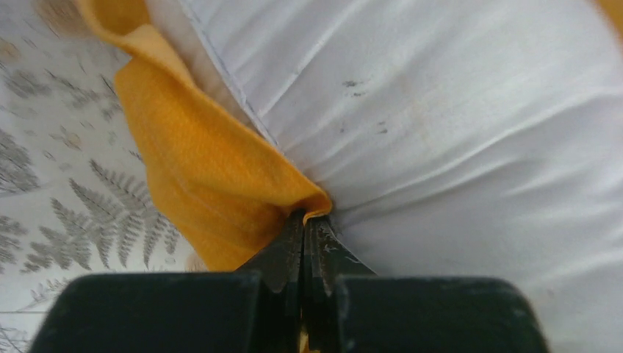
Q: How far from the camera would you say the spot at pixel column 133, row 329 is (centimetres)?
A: 3.0
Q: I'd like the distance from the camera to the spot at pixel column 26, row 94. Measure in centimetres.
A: 21.5
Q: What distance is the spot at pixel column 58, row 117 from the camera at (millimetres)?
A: 227
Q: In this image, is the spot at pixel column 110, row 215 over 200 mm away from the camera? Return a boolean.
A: True
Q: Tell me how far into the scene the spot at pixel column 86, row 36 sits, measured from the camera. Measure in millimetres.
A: 235
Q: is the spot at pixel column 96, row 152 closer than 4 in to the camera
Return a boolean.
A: False
